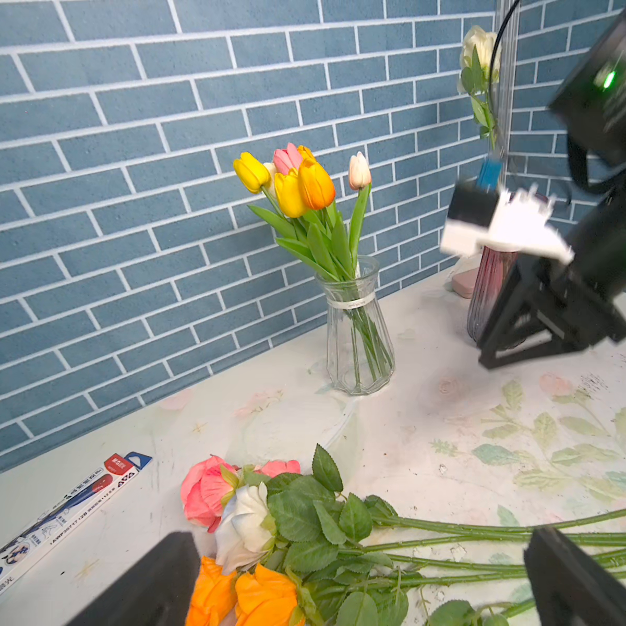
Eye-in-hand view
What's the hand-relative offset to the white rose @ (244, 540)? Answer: To get to the white rose @ (244, 540): 10.3 centimetres left, 20.6 centimetres down and 14.1 centimetres forward.
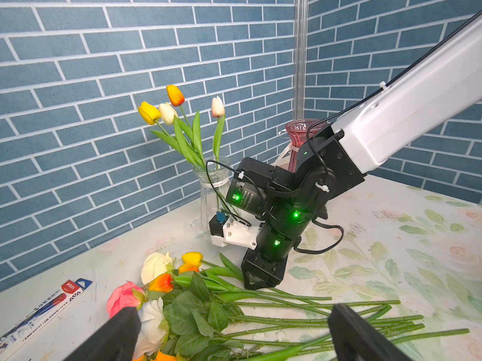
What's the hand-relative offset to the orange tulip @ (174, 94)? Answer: To get to the orange tulip @ (174, 94): 12.7 centimetres left, 6.9 centimetres up and 41.9 centimetres forward.
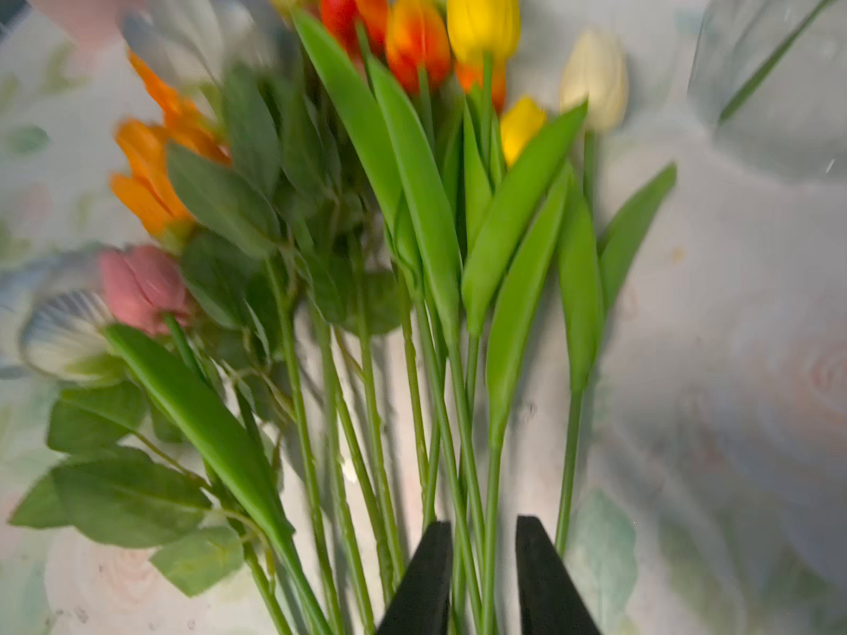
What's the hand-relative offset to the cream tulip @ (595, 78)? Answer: To get to the cream tulip @ (595, 78): 5.8 centimetres right, 11.3 centimetres up and 14.9 centimetres forward.
